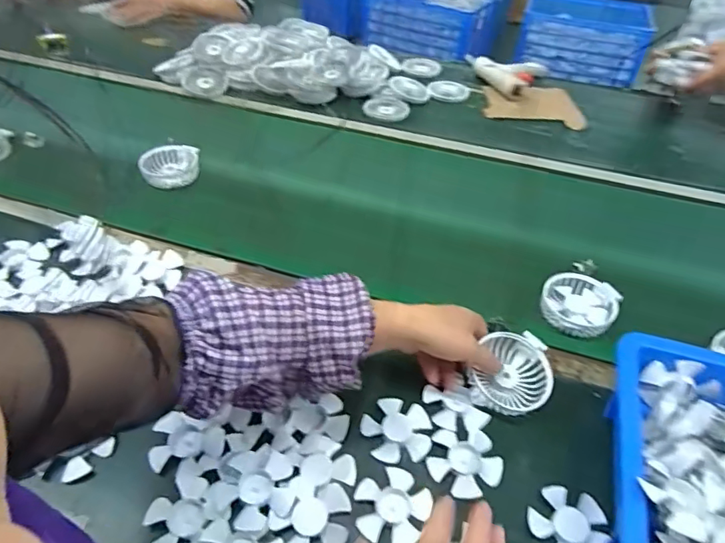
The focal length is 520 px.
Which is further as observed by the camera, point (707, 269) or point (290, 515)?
point (707, 269)

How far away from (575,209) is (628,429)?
0.464 meters

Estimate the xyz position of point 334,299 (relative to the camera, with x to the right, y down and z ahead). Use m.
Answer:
(-0.025, 0.025, 0.460)

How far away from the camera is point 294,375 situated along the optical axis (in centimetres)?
46.7

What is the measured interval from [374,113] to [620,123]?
0.526 metres

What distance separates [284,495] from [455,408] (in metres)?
0.199

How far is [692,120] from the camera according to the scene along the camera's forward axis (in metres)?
1.100

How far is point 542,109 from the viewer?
1.121 metres

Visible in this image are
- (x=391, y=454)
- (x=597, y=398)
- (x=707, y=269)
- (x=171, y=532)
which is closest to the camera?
(x=171, y=532)

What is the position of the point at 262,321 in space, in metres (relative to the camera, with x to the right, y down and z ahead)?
(-0.082, 0.041, 0.427)

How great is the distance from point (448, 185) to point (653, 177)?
377 millimetres

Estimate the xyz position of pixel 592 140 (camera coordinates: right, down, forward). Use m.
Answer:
(0.454, -0.259, 1.011)

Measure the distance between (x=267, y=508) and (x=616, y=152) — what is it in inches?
34.84

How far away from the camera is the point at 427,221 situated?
0.813 metres

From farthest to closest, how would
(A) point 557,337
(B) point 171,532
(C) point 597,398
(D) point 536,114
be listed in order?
1. (D) point 536,114
2. (A) point 557,337
3. (C) point 597,398
4. (B) point 171,532

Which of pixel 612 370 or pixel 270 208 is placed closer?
pixel 612 370

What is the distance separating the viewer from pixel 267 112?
1.084 m

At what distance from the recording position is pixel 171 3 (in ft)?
5.025

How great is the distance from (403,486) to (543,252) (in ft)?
1.401

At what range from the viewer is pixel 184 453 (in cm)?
51.1

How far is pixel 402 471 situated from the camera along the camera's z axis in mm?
508

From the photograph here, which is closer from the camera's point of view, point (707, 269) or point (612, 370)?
point (612, 370)

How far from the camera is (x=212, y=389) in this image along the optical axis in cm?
41.4
